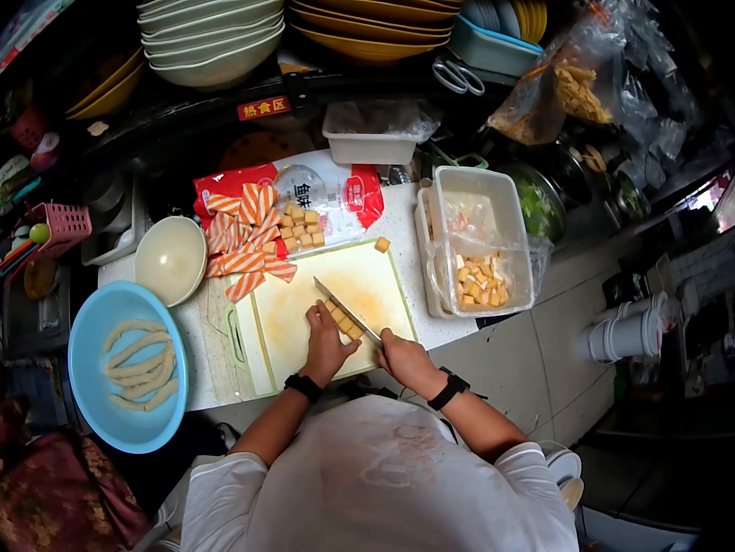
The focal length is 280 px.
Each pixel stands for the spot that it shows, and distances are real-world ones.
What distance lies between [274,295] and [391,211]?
332 millimetres

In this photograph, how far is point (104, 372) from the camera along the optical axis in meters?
0.414

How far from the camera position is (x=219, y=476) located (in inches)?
10.27

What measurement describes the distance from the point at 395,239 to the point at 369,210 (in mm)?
90

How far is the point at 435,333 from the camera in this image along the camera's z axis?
1.995ft

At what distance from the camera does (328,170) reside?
1.930 feet

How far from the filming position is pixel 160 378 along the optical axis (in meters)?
0.443

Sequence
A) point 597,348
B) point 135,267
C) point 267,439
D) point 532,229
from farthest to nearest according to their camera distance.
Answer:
1. point 597,348
2. point 532,229
3. point 135,267
4. point 267,439

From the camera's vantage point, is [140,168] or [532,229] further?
[532,229]

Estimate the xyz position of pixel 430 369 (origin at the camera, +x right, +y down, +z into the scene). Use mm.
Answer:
(104, 151, 436)

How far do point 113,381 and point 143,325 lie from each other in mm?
164

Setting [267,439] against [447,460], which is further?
[267,439]

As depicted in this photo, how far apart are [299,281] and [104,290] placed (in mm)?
494

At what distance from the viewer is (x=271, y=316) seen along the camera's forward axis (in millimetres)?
538

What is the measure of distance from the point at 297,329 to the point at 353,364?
13.4 cm

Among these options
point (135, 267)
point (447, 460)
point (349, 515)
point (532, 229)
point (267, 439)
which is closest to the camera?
point (349, 515)

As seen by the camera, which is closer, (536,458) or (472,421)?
(536,458)

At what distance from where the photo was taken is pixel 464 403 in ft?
1.311

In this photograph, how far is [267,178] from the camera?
53.8 centimetres

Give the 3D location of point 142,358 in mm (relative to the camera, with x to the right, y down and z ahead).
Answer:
(-483, 174, 448)

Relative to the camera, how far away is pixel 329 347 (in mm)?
474

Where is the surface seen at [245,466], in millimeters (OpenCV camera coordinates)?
(-158, 252, 288)

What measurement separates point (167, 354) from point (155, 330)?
0.067 meters
